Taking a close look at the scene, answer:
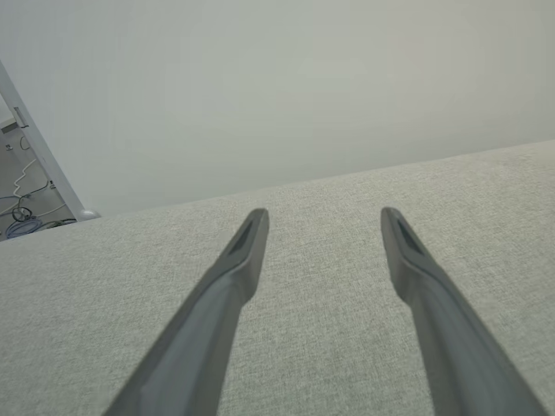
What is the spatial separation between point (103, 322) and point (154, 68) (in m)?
0.411

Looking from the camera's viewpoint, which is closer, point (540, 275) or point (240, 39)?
point (540, 275)

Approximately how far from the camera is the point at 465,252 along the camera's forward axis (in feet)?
0.638

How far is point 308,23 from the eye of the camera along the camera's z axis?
44.1 cm

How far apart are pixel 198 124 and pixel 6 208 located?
123.0 cm

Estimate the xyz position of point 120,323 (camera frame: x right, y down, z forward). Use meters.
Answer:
(-0.104, 0.077, 0.200)

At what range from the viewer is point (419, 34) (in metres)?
0.456

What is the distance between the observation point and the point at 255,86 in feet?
1.616

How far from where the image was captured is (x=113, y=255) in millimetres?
269

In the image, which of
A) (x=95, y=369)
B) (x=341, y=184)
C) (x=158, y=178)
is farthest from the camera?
(x=158, y=178)

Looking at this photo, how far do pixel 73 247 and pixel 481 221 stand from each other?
0.380m

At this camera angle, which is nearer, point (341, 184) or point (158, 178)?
point (341, 184)

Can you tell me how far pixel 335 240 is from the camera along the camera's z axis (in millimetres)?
232

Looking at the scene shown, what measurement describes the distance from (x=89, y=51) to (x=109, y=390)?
1.606 feet

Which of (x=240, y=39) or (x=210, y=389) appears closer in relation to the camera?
(x=210, y=389)

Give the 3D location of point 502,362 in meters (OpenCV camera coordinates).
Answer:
(0.044, 0.031, 0.051)

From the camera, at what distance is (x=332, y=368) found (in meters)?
0.149

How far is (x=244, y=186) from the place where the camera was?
1.967ft

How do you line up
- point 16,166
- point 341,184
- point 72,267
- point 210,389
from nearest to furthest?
point 210,389, point 72,267, point 341,184, point 16,166

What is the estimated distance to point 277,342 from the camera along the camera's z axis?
6.58 inches

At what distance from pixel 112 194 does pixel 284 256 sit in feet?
1.642

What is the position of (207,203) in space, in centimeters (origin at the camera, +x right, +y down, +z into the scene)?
(-8.0, -0.6, 33.7)

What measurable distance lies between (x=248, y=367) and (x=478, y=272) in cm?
16.0
